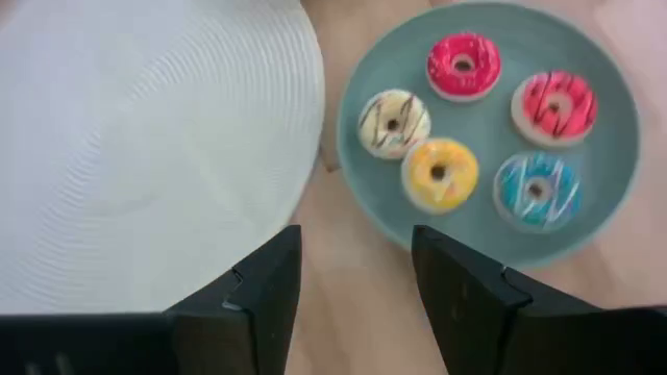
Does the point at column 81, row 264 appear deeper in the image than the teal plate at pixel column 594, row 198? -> yes
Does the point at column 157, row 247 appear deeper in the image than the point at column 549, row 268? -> yes
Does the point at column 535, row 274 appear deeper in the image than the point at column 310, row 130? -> no
